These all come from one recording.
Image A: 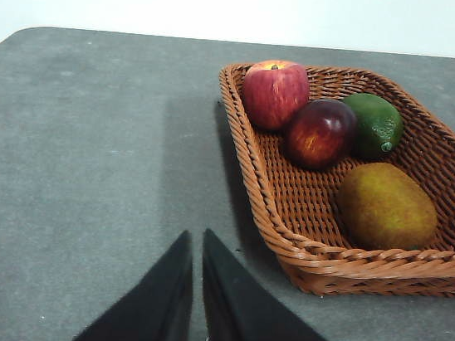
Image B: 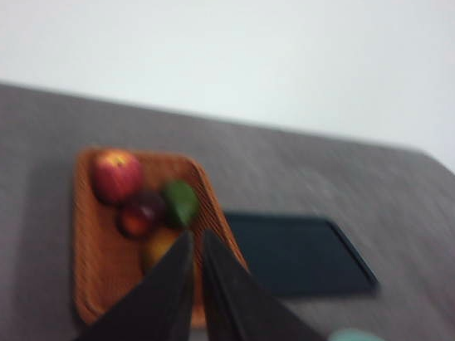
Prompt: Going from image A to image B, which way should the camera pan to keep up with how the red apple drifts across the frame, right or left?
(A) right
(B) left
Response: (B) left

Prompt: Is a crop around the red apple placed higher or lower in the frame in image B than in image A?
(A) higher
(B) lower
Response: (B) lower

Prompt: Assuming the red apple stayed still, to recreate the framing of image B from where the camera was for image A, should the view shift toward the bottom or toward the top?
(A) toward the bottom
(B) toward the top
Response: (B) toward the top

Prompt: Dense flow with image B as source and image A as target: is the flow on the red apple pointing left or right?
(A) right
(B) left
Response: (A) right

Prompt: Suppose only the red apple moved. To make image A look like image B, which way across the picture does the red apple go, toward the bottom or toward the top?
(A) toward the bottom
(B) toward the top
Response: (A) toward the bottom

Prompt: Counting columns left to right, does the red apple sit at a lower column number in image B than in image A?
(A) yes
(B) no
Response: (A) yes

